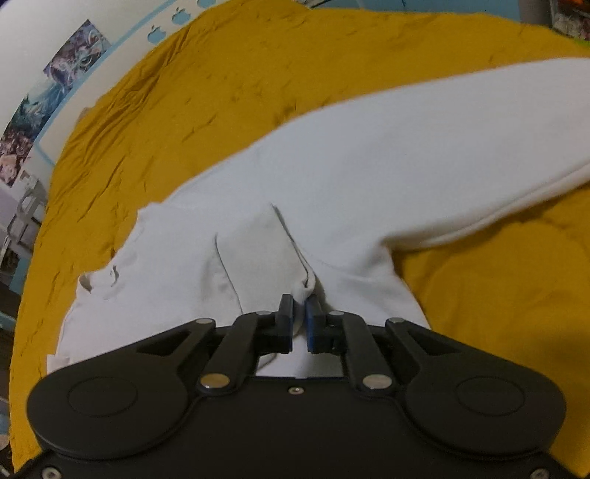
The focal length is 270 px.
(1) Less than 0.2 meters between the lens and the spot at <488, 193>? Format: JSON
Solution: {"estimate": true}
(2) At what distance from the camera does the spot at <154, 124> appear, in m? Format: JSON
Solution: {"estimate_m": 0.666}
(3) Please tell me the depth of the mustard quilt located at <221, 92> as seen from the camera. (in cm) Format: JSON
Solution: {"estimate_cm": 47.5}
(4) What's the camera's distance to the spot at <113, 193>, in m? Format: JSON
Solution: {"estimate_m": 0.506}
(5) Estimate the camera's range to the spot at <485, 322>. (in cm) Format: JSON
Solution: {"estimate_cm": 9.6}
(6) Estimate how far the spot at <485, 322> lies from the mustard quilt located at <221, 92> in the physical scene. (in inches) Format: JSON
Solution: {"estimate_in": 21.7}
